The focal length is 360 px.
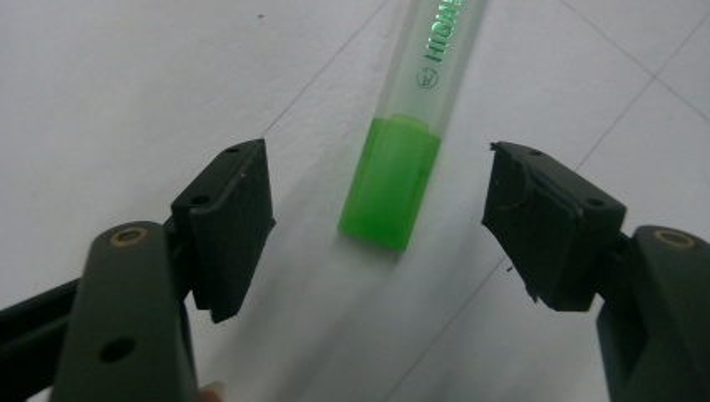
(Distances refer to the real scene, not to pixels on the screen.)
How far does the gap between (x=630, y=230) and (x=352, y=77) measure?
0.373ft

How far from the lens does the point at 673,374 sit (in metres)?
0.052

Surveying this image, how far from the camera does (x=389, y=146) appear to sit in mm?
117

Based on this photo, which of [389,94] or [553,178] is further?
[389,94]

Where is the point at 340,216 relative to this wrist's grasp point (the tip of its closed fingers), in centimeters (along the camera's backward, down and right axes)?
(-1.4, 1.0, -0.9)

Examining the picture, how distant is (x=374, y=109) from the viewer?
0.131 m

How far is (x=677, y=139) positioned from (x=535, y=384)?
102 mm

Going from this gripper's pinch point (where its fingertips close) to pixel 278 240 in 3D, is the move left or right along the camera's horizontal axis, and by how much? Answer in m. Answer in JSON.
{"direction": "left", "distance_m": 0.031}

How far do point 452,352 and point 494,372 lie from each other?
16 millimetres

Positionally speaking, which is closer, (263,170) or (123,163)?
(263,170)

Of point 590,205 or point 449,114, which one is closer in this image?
point 590,205

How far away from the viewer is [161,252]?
0.070 metres

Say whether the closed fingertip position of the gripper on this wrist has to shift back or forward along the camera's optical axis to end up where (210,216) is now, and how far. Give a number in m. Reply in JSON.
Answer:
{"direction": "back", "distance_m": 0.033}

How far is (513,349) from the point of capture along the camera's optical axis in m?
0.126

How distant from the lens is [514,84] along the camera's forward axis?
132 mm

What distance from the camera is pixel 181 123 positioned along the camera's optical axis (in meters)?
0.130

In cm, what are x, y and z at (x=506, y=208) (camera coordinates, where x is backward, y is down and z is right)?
(-9.9, 0.2, 4.1)

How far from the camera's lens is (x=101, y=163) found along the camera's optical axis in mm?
128

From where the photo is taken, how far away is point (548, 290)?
0.273 ft

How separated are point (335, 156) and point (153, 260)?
7.5 centimetres

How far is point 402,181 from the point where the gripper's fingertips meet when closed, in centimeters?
1.4

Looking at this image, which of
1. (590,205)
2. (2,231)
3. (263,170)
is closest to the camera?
(590,205)

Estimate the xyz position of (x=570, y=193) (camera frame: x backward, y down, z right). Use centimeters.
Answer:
(-7.8, -0.2, 4.7)

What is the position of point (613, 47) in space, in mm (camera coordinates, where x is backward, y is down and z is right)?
(-133, -57, 95)

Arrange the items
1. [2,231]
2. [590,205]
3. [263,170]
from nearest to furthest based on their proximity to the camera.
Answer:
[590,205] → [263,170] → [2,231]

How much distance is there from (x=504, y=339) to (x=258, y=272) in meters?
0.089

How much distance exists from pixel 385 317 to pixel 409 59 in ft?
0.286
